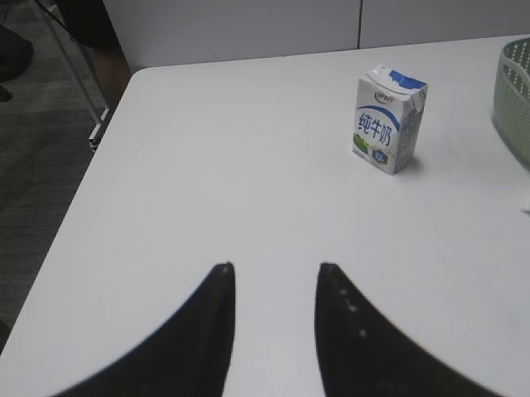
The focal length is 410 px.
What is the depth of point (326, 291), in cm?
10.0
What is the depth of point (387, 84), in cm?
44.0
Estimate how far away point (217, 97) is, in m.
0.653
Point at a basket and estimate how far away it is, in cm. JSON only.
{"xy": [512, 84], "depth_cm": 46.3}
